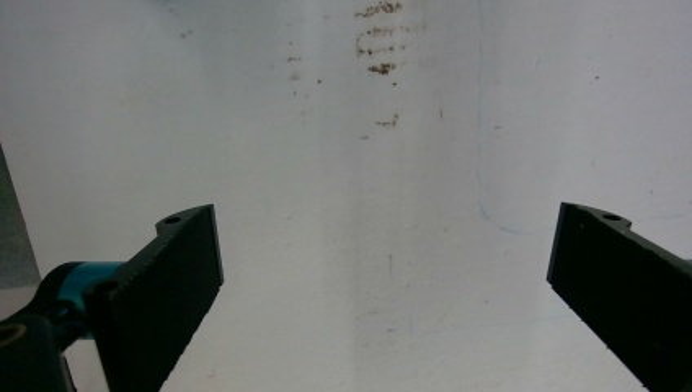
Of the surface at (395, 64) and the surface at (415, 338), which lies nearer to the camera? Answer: The surface at (395, 64) is closer.
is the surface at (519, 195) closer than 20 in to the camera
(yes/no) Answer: Yes.
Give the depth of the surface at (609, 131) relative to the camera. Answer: Around 9.5 in.
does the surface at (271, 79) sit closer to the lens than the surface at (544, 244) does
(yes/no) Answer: Yes.
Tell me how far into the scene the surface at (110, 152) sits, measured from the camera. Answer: Maybe 8.8 in.
